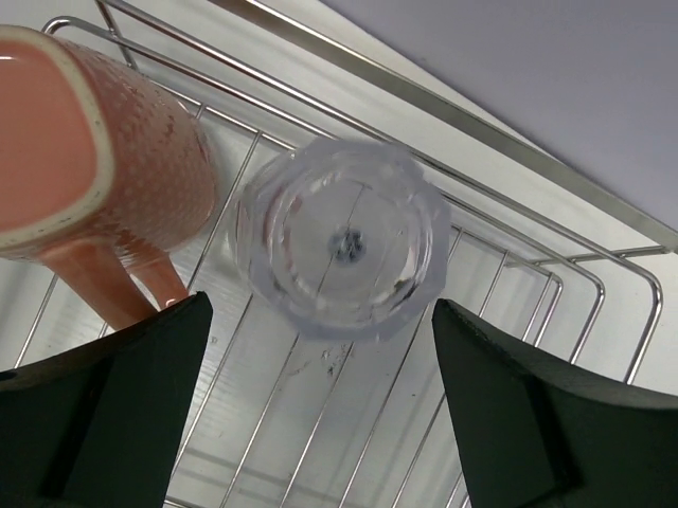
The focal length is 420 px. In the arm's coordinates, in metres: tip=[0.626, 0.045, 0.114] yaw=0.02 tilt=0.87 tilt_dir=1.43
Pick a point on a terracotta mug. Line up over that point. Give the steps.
Terracotta mug: at (109, 179)
Where the gripper would land: (321, 305)
Error right in the picture ≈ -0.058 m
Error up in the picture ≈ 0.037 m
Picture right, in the arm's axes = (cos(yaw), sin(yaw)) = (cos(0.02), sin(0.02)) = (1.000, 0.020)
Picture up, in the arm's axes = (-sin(yaw), cos(yaw)) = (-0.020, 1.000)
Move = error right * picture right + error up * picture up = -0.058 * (1.000, 0.020) + 0.037 * (-0.020, 1.000) = (-0.059, 0.036) m
Goal = tip + move = (0.626, 0.045) + (-0.059, 0.036) = (0.567, 0.081) m
Distance to move = sqrt((-0.059)^2 + 0.036^2) = 0.069 m
Already lined up (within 0.02 m)? 0.069 >= 0.02, so no
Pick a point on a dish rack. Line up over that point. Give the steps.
Dish rack: at (298, 422)
Where the gripper would land: (321, 305)
Error right in the picture ≈ 0.000 m
Error up in the picture ≈ -0.084 m
Picture right, in the arm's axes = (cos(yaw), sin(yaw)) = (cos(0.02), sin(0.02)) = (1.000, 0.020)
Picture up, in the arm's axes = (-sin(yaw), cos(yaw)) = (-0.020, 1.000)
Move = error right * picture right + error up * picture up = 0.000 * (1.000, 0.020) + (-0.084) * (-0.020, 1.000) = (0.002, -0.084) m
Goal = tip + move = (0.626, 0.045) + (0.002, -0.084) = (0.628, -0.039) m
Distance to move = sqrt(0.002^2 + (-0.084)^2) = 0.084 m
Already lined up (within 0.02 m)? 0.084 >= 0.02, so no
